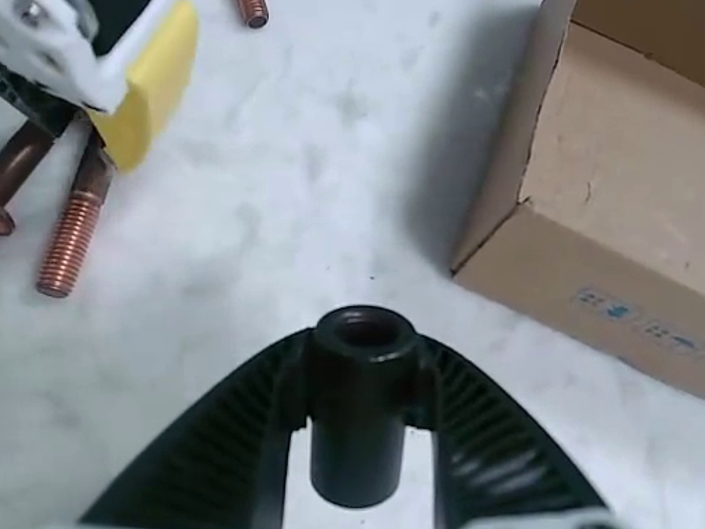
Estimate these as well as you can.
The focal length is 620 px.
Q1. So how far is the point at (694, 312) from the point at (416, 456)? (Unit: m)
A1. 0.09 m.

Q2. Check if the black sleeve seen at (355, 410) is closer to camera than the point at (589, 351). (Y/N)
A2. Y.

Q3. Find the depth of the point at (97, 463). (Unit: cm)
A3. 16 cm.

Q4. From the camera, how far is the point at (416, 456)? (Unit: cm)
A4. 18 cm.

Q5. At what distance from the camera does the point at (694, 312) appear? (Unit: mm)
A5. 164 mm.

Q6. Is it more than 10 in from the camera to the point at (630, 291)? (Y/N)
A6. N.

